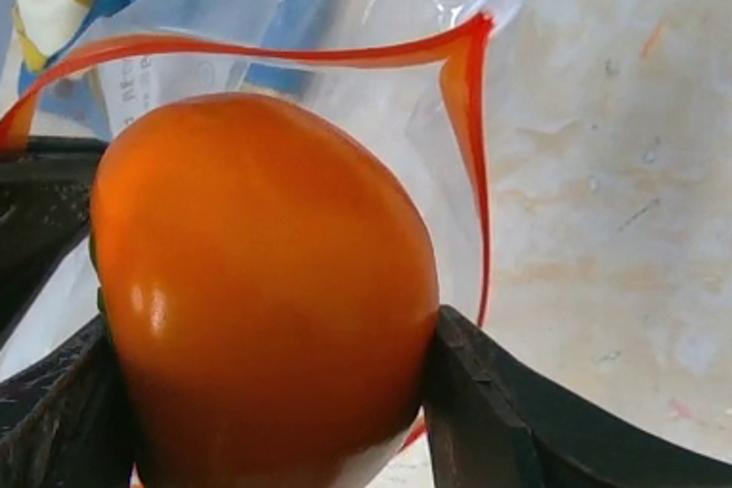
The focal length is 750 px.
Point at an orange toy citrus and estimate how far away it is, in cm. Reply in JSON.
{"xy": [266, 259], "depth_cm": 11.0}
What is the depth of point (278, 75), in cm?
38.5
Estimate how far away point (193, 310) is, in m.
0.107
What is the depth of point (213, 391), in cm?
10.9
